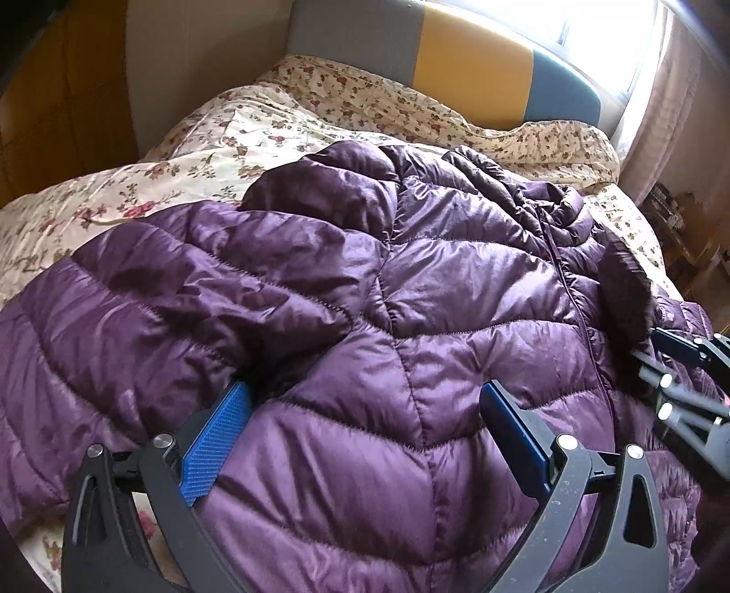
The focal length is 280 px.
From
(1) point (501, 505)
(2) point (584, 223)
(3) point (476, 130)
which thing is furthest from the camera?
(3) point (476, 130)

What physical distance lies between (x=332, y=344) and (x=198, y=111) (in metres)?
0.632

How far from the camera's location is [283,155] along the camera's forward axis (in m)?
0.244

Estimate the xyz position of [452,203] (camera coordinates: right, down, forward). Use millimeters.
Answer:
(60, -70, 180)

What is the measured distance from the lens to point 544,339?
0.469ft

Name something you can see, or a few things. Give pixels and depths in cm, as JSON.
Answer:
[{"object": "purple quilted puffer jacket", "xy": [411, 319], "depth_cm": 12.6}, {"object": "collar", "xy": [570, 205], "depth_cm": 22.4}, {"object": "cream floral bed cover", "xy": [205, 132], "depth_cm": 32.6}]

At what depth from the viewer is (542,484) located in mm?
55

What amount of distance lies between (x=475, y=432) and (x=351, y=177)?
0.154m

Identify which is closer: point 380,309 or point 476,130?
point 380,309

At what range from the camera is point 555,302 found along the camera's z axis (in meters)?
0.168

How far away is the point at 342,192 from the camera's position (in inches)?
6.12

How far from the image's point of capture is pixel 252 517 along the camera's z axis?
6.5 cm

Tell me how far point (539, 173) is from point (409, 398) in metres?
0.933

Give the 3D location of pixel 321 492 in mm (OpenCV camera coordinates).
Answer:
(-14, 61, 76)

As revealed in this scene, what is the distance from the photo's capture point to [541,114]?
0.626m

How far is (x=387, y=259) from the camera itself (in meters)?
0.142

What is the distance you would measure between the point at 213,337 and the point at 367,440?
68mm

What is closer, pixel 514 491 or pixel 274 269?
pixel 514 491
